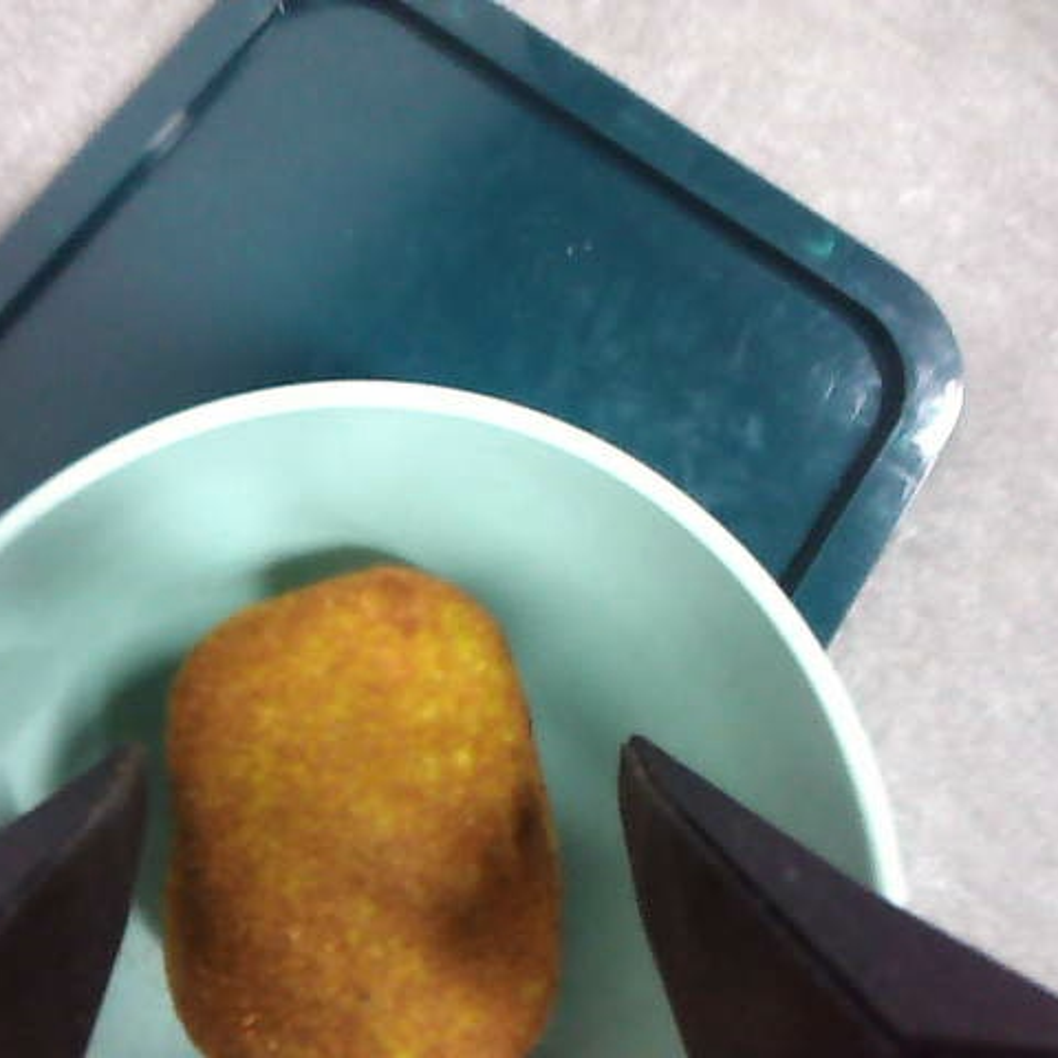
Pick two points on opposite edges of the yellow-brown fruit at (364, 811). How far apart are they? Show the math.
Physical span ≈ 4.9 cm
Edges: (173, 811), (552, 811)
Apparent span = 552 - 173 = 379 px
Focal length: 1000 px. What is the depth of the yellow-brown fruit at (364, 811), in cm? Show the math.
Depth = focal length * physical span / apparent span = 1000 * 4.9 / 379 = 12.9 cm
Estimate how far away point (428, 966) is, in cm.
11.5
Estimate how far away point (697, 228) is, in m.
0.198
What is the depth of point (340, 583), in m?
0.139
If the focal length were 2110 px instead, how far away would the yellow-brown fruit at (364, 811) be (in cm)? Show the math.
Depth = focal length * physical span / apparent span = 2110 * 4.9 / 379 = 27.3 cm
